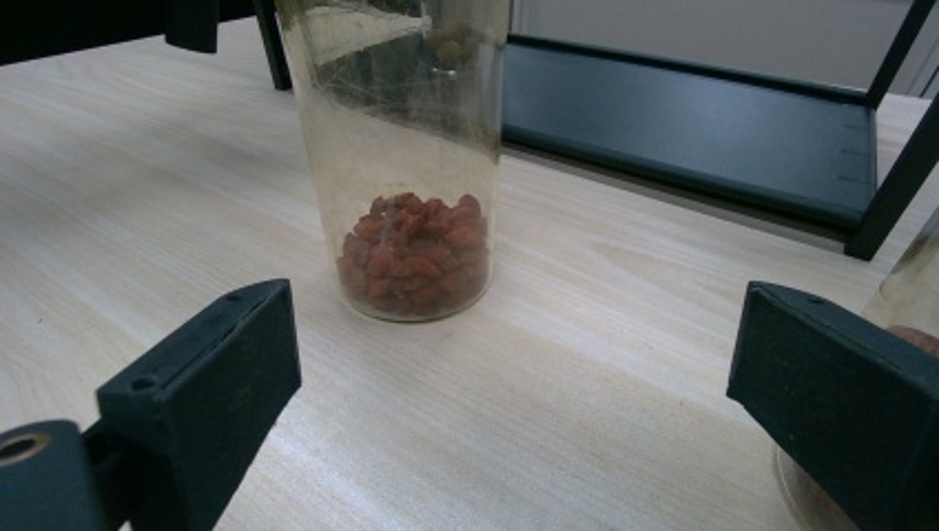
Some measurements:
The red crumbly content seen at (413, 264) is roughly 52 millimetres across.
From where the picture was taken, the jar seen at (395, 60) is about 127 millimetres away.
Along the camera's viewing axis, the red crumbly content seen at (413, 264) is 164 millimetres out.
